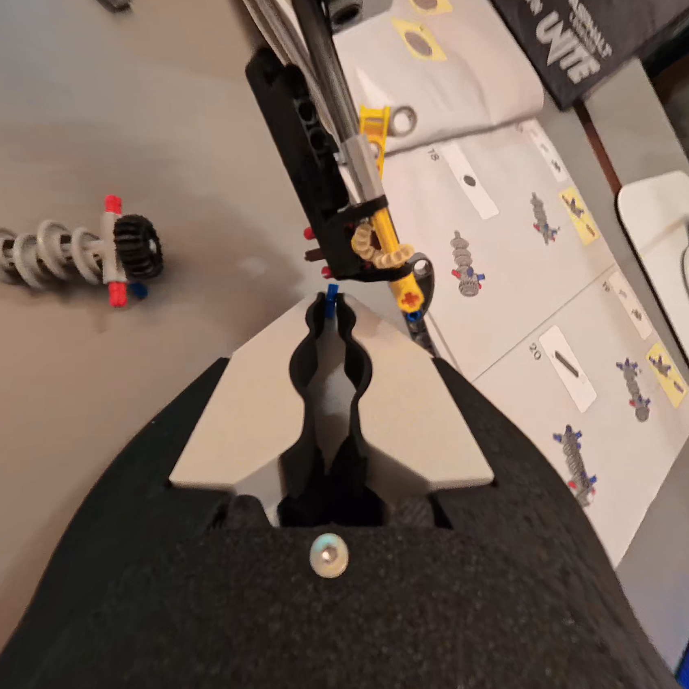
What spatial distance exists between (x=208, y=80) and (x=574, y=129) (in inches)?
11.68

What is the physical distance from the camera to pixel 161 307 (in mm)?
125

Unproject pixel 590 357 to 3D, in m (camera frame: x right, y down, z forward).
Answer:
(0.161, 0.008, 0.221)

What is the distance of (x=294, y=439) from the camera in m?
0.07

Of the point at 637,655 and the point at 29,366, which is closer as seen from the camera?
the point at 637,655

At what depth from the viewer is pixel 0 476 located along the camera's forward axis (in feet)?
0.32

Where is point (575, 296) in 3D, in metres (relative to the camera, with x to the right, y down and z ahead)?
(0.157, -0.033, 0.227)

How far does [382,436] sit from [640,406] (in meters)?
0.25

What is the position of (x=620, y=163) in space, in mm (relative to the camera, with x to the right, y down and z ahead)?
(250, -165, 298)

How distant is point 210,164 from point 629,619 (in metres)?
0.18

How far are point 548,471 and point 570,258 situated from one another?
0.22 metres

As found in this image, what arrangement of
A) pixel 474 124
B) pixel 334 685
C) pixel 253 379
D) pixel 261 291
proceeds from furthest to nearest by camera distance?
1. pixel 474 124
2. pixel 261 291
3. pixel 253 379
4. pixel 334 685

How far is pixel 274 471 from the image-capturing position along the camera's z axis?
68 millimetres

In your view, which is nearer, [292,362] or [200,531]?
[200,531]

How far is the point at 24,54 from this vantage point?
0.12 metres

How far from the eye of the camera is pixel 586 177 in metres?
0.27

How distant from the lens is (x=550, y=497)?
64 mm

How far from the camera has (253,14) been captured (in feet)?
0.53

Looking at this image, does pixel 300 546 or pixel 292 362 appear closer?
pixel 300 546

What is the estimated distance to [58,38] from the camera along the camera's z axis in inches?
4.91

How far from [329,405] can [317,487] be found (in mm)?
33

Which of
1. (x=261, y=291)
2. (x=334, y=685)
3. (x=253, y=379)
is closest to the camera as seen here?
(x=334, y=685)

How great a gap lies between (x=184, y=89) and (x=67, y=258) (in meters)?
0.10
